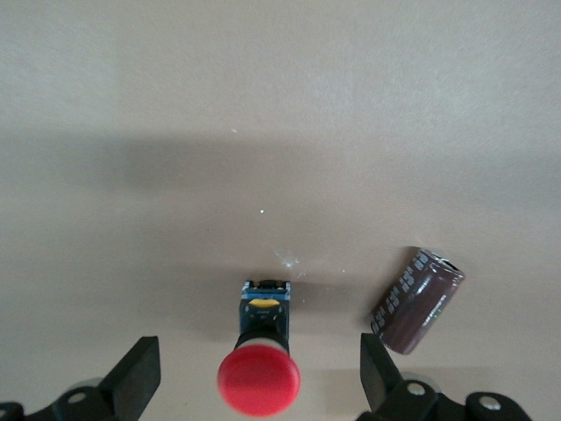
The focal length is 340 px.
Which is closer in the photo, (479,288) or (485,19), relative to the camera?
(485,19)

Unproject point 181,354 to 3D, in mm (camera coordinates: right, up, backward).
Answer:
(-71, -98, -237)

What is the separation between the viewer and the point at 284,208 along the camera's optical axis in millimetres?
209

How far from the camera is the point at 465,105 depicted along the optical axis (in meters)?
0.192

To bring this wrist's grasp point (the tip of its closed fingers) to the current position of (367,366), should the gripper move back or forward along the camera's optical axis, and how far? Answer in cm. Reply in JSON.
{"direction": "back", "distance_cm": 2.9}

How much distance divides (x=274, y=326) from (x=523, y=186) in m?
0.171

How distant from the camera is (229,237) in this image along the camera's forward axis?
214 millimetres

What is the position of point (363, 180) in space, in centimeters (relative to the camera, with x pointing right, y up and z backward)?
(4.8, 2.0, -20.4)

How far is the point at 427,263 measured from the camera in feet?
0.653

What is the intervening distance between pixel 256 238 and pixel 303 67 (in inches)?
4.09

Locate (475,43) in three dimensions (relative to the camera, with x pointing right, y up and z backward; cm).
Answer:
(10.5, 9.3, -18.4)

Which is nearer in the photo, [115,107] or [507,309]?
[115,107]

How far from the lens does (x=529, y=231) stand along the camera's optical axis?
21.3 centimetres

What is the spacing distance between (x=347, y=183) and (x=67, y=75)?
0.170m

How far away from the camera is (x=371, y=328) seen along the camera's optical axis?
232 millimetres

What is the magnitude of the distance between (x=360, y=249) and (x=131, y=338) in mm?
167

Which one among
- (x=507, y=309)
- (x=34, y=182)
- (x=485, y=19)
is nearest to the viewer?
(x=485, y=19)

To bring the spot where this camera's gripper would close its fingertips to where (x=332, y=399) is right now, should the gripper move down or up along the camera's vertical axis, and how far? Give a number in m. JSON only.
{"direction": "down", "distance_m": 0.074}

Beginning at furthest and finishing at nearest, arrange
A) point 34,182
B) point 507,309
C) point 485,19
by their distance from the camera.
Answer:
point 507,309 → point 34,182 → point 485,19

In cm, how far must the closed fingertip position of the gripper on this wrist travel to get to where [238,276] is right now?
6.4

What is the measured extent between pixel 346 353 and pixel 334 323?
0.026m

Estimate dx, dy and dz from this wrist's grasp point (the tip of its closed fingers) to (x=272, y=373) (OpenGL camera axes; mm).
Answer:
(5, -10, 11)

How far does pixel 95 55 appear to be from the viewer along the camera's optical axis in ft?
0.608

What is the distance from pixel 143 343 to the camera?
140mm

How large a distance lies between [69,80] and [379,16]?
0.174m

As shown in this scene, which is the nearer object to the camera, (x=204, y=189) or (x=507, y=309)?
(x=204, y=189)

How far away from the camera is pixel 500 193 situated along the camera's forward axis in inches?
8.12
